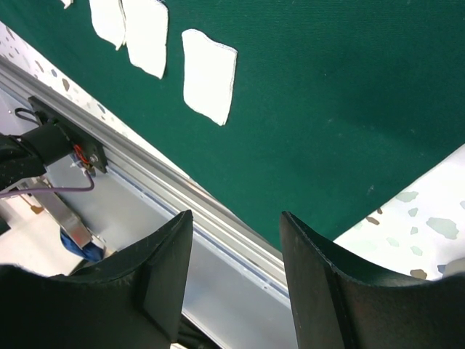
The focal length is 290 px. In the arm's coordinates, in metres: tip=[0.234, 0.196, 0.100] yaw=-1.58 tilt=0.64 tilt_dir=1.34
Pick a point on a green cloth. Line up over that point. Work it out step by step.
Green cloth: pixel (347, 107)
Spot straight below the gripper: (310, 135)
Gap right in the picture ≈ 0.020 m
Gap up in the picture ≈ 0.028 m
Picture right, in the arm's axes = (cos(yaw), sin(yaw)) = (cos(-1.58), sin(-1.58)) = (-0.009, -1.000)
Picture up, in the arm's axes = (-sin(yaw), cos(yaw)) = (1.000, -0.009)
Move = gap right · picture right + gap up · picture up = 0.020 · (-0.009, -1.000) + 0.028 · (1.000, -0.009) = (0.028, -0.020) m
Goal = tip + move = (0.234, 0.196) + (0.028, -0.020) = (0.262, 0.176) m
Distance to move = √(0.028² + (-0.020)²) = 0.034 m
Lined up before moving (within 0.02 m)? 0.034 ≥ 0.02, so no
